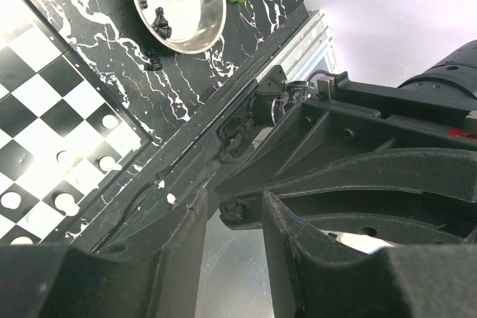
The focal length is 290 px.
Is the chessboard at <52, 139> closer to the left or right edge of the photo? Left.
Which border of the image, left or right, is nearer to the chessboard at <52, 139>? Left.
